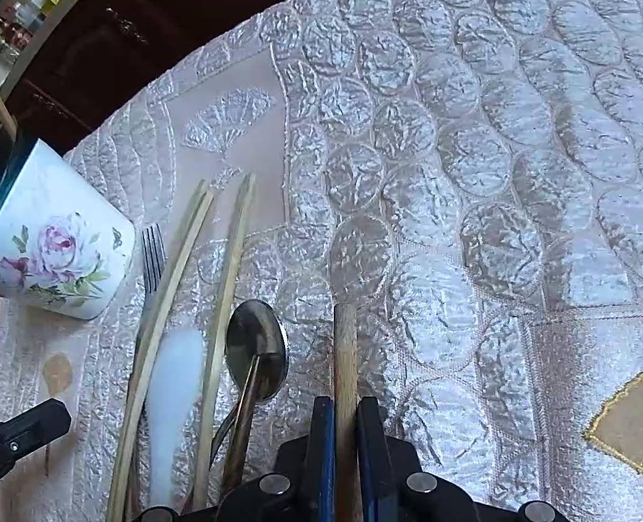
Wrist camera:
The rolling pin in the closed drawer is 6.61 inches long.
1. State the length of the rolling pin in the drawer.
The rolling pin is 6.61 inches long.
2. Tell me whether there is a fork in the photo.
Yes, there is.
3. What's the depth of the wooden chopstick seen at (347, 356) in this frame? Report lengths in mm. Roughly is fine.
127 millimetres
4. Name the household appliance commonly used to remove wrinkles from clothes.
An iron
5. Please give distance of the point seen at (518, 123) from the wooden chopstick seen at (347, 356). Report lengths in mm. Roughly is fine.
125 millimetres
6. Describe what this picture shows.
A black gripper holds a wooden stick above a shiny quilted tablecloth, with chopsticks, metal cutlery, a white plastic-looking utensil and a floral cup nearby.
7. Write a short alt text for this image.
A robot gripper works among utensils on a silvery patterned tablecloth.
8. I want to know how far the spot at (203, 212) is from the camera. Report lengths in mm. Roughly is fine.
226 millimetres
